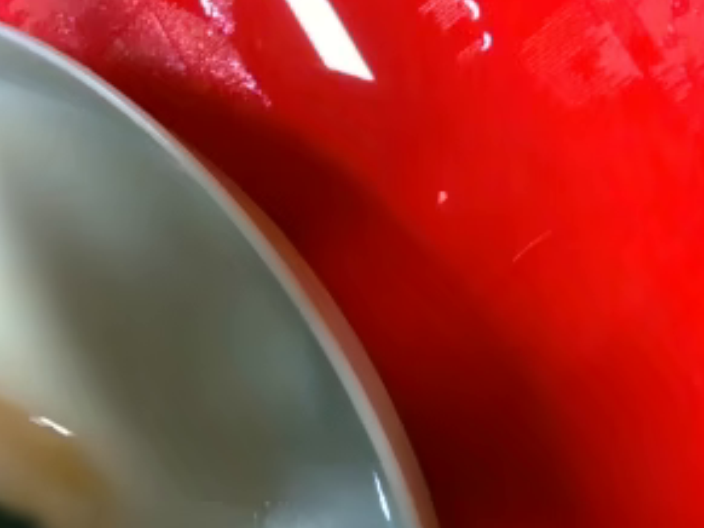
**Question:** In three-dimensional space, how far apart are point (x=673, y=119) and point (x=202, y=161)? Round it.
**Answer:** 6 centimeters

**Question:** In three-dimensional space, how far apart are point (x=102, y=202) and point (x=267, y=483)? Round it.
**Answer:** 5 centimeters

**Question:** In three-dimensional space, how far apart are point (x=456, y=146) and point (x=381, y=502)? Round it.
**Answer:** 5 centimeters

